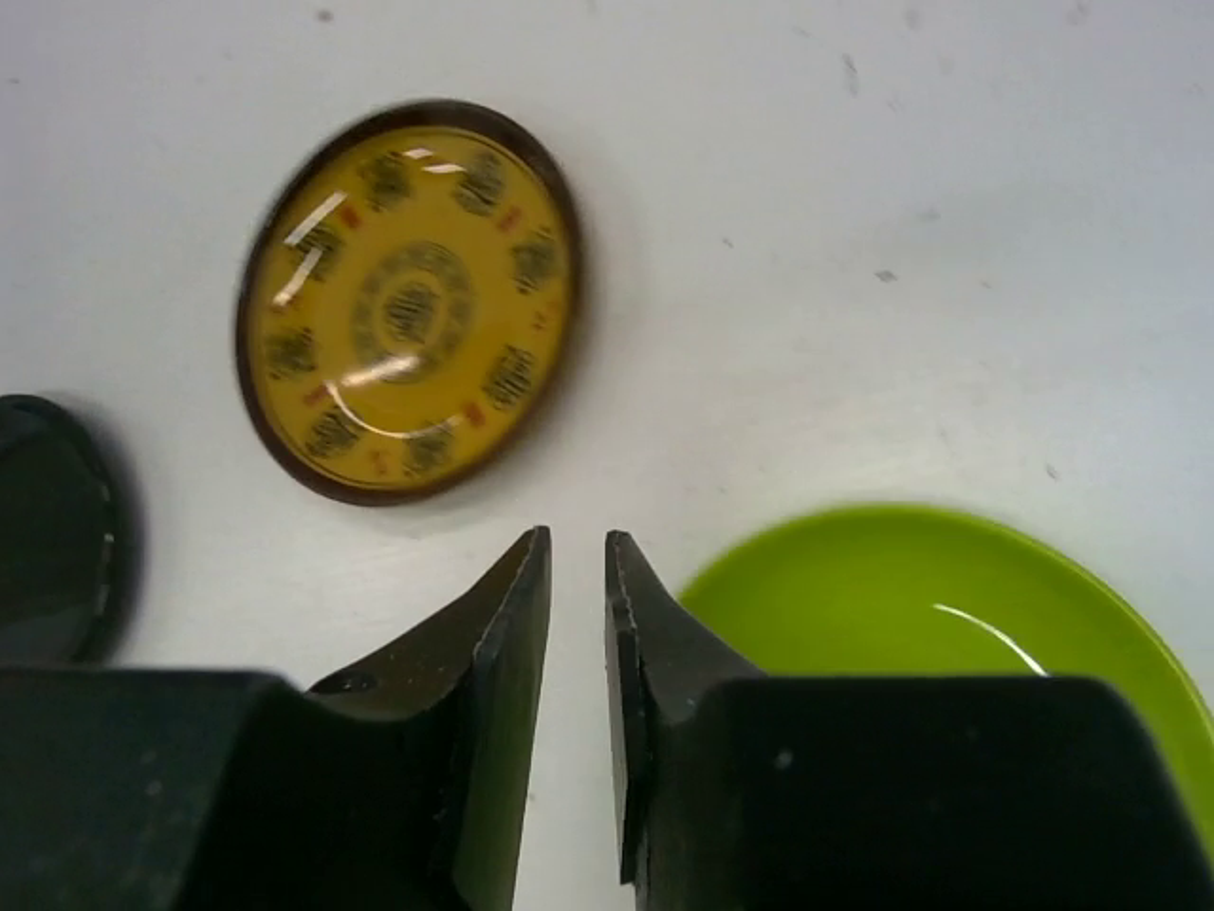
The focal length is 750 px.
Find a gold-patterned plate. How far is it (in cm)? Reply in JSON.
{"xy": [410, 289], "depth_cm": 28.0}
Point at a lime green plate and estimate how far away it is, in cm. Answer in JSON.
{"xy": [854, 589], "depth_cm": 20.9}
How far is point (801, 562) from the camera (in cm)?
21.2
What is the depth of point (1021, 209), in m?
0.213
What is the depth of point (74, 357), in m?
0.350
